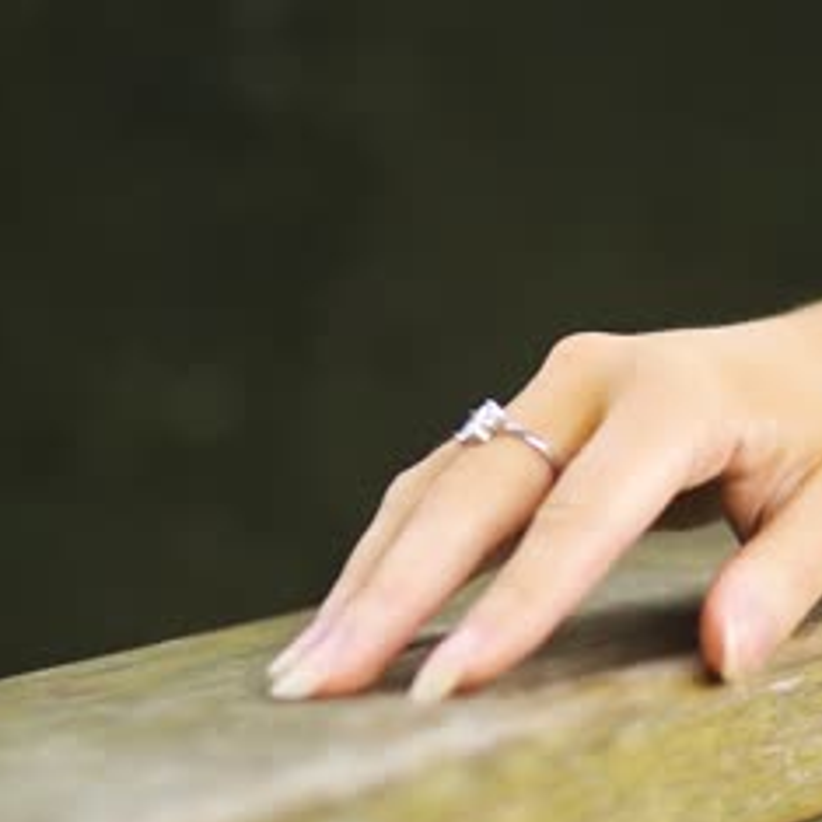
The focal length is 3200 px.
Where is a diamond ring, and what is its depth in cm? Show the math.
Pixel: (505, 428)
Edge pixels: (466, 417), (561, 459)
Size in pixels = √((561 - 466)² + (459 - 417)²) = 104 px
Physical size ≈ 2.0 cm
Distance = focal length · physical size / size in pixels = 3200 · 2.0 / 104 = 61.5 cm
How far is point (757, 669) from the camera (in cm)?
59.7
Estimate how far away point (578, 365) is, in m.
0.627
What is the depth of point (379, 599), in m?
0.578
